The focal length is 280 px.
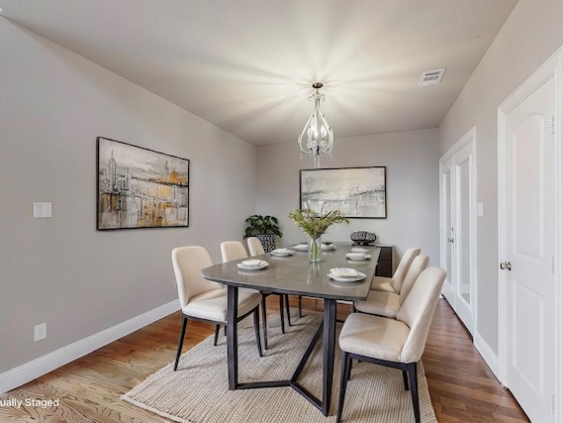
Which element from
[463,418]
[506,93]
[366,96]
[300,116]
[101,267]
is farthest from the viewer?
[300,116]

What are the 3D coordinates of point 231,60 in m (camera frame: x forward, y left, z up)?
(2.49, 0.44, 1.33)

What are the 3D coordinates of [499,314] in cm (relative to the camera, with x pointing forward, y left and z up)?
(210, -164, -78)

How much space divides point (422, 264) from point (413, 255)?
45 cm

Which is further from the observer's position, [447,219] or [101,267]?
[447,219]

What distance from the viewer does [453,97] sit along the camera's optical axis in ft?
10.7

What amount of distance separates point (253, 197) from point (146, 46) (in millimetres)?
3483

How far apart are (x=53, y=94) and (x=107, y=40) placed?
2.03 feet

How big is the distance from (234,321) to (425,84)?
295cm

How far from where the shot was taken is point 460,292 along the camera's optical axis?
133 inches

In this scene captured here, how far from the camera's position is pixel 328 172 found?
512cm

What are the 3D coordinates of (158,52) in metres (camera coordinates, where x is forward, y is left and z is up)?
(2.38, 1.03, 1.33)

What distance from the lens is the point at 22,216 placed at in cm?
209

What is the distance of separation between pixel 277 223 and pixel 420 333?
4.05m

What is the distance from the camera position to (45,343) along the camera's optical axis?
2.22 m

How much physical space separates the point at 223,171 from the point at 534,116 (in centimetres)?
381

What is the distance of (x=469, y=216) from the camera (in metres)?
2.97

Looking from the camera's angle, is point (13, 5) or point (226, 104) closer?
point (13, 5)

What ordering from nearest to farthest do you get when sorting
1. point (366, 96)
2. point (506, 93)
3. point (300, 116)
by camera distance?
1. point (506, 93)
2. point (366, 96)
3. point (300, 116)

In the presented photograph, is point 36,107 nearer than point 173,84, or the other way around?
point 36,107

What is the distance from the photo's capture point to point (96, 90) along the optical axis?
8.58 feet

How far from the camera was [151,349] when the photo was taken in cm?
258

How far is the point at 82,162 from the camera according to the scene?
98.3 inches
